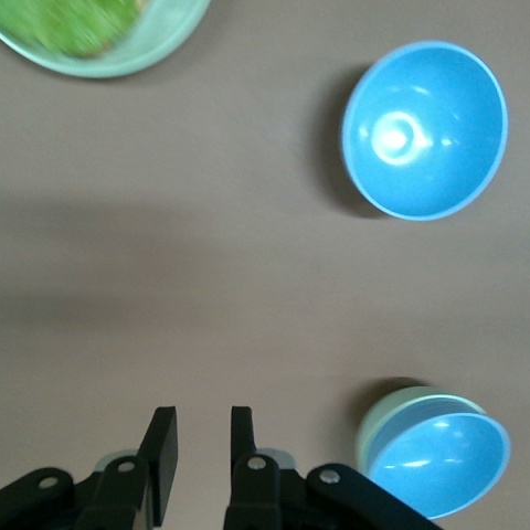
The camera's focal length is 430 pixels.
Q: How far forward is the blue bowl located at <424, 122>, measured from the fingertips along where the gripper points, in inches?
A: 8.8 in
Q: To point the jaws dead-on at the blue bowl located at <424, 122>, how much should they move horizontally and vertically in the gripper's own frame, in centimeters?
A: right 17.9 cm, up 17.2 cm
